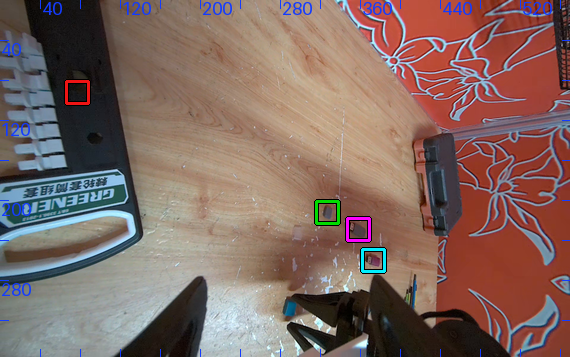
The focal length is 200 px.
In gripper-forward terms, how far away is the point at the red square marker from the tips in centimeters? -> 11.2 cm
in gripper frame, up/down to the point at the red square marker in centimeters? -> Up 6.9 cm
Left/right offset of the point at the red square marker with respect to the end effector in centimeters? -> Left 17.4 cm
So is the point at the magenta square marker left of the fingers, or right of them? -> Right
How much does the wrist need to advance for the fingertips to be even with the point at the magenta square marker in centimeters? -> 24.3 cm
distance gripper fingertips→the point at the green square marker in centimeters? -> 26.0 cm
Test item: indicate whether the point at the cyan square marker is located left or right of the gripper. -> Right
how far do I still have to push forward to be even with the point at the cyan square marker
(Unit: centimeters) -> 23.5 cm
